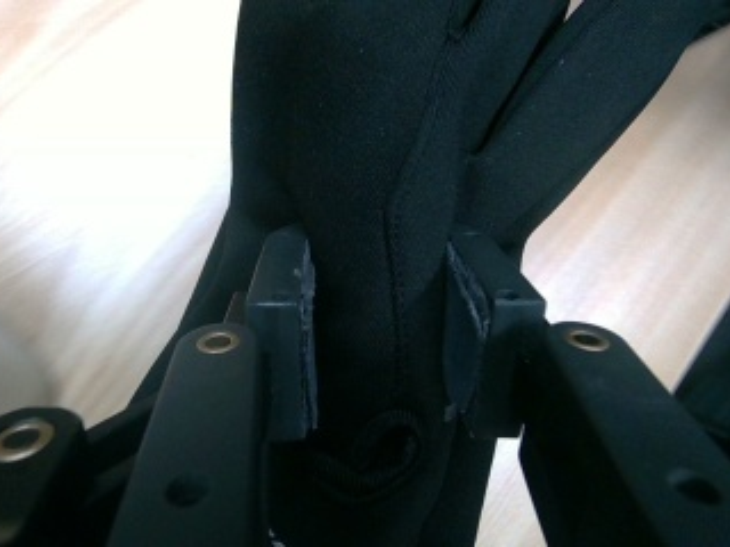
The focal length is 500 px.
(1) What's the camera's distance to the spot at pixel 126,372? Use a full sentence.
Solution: The camera is separated from the spot at pixel 126,372 by 0.204 meters.
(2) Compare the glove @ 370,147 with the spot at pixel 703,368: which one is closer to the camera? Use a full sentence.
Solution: Depth-wise, of the glove @ 370,147 and the spot at pixel 703,368, the nearer is the glove @ 370,147.
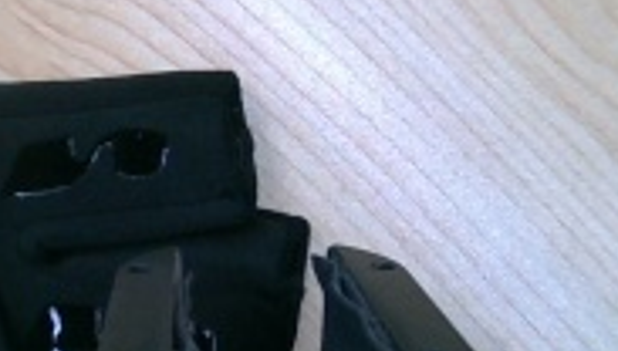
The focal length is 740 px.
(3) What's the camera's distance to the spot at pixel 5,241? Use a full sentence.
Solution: The camera is separated from the spot at pixel 5,241 by 0.112 meters.
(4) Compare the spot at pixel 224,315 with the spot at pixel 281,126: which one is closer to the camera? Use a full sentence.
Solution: Depth-wise, of the spot at pixel 224,315 and the spot at pixel 281,126, the nearer is the spot at pixel 224,315.
